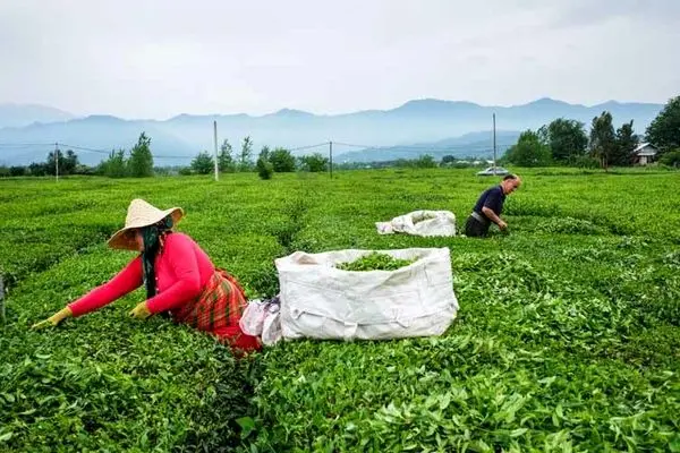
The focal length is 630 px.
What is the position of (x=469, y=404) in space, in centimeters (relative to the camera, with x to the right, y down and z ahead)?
(78, 108, 377)

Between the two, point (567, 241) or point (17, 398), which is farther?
point (567, 241)

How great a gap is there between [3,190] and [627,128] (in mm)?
54701

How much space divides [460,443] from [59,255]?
382 inches

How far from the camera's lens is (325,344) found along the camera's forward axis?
503 cm

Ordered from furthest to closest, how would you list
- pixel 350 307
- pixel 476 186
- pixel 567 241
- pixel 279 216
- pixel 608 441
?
pixel 476 186, pixel 279 216, pixel 567 241, pixel 350 307, pixel 608 441

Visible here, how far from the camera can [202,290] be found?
5594 millimetres

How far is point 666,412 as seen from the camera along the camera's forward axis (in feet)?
12.0

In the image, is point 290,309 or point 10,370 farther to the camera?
point 290,309

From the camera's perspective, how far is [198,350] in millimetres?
5008

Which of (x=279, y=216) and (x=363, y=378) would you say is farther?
(x=279, y=216)

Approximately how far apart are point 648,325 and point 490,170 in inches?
1576

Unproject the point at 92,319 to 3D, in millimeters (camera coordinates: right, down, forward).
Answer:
(-2191, 827, 5535)

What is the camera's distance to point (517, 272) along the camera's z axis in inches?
281

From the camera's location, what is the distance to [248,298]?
22.6ft

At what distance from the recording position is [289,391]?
431cm

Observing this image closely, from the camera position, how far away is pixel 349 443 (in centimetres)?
365

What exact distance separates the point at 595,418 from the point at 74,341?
150 inches

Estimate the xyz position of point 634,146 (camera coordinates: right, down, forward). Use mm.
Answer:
(30475, -8279, 64812)

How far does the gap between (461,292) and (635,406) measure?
267 centimetres

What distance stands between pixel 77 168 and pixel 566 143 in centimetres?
5768

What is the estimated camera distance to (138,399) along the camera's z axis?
4.11m

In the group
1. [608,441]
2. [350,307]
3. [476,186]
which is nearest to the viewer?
[608,441]
